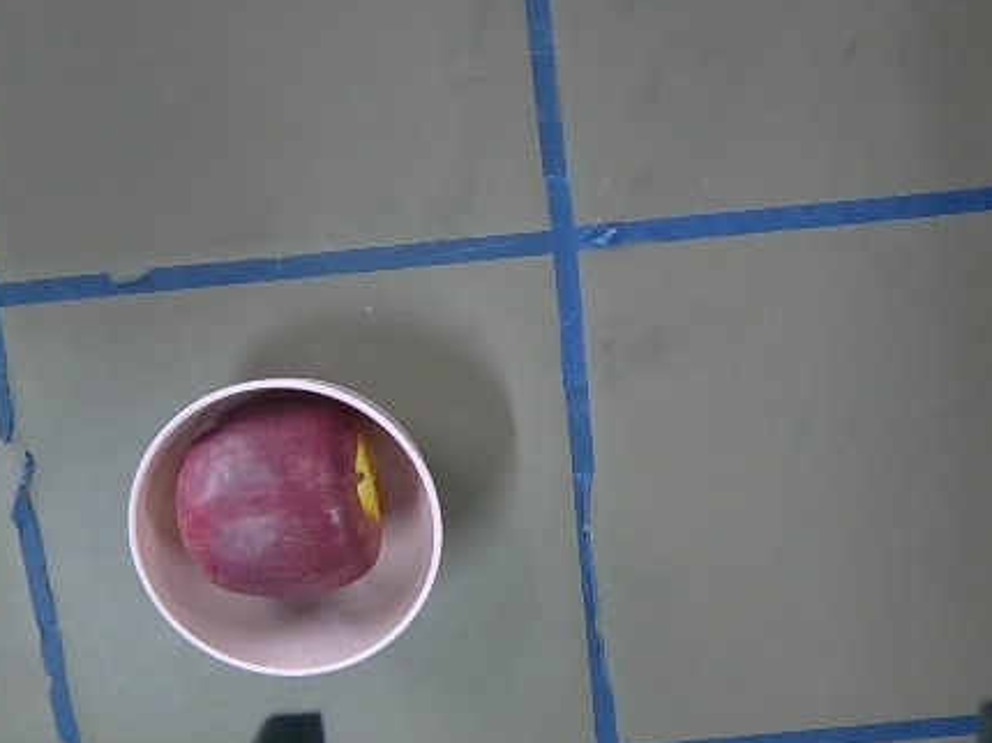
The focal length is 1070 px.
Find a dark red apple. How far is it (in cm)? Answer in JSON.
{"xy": [275, 483], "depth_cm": 39.1}
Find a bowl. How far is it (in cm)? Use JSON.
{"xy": [321, 633], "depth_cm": 43.9}
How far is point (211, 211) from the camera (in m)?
0.442
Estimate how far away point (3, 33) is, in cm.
42.7
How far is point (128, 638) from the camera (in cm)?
47.9
